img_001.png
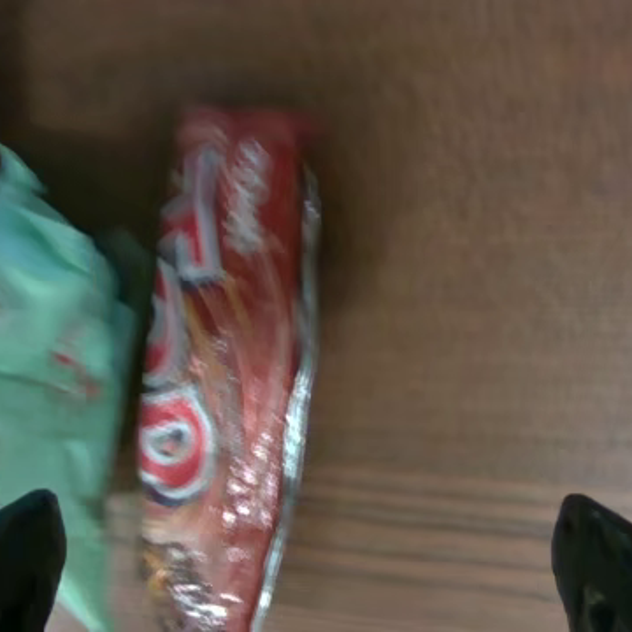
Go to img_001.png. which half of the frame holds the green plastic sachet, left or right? Left
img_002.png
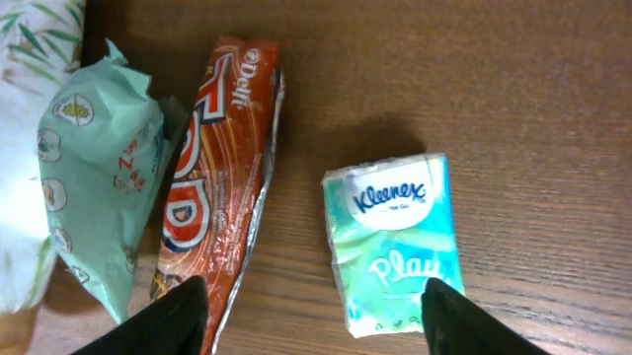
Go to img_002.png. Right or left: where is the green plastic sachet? Left
